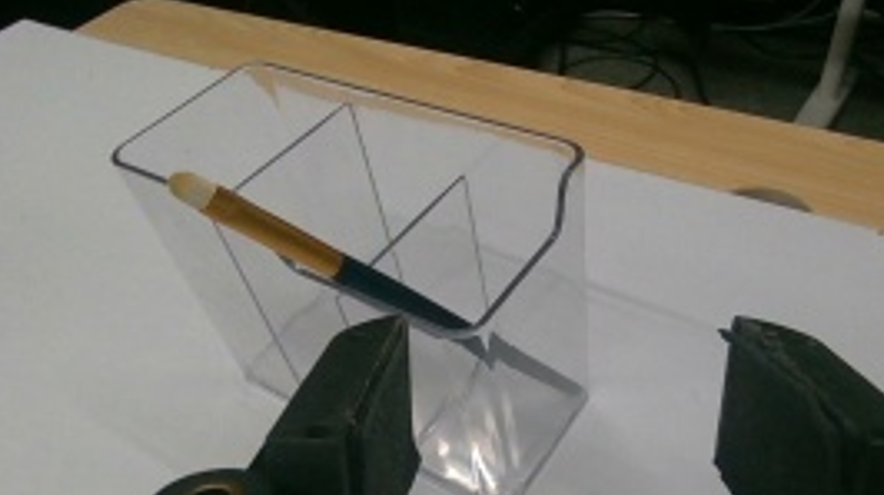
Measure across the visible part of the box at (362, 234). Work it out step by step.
Actual span ~ 15.2 cm
Edges: (158, 122), (586, 358)
Span in the image = sqrt((586 - 158)**2 + (358 - 122)**2) = 489 px
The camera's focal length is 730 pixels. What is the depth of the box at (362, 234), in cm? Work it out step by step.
Depth = focal length * actual span / span in the image = 730 * 15.2 / 489 = 22.7 cm
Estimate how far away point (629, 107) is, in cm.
42.1
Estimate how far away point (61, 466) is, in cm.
26.5
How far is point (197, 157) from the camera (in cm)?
23.2
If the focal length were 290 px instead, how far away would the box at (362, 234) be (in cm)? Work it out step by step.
Depth = focal length * actual span / span in the image = 290 * 15.2 / 489 = 9.0 cm
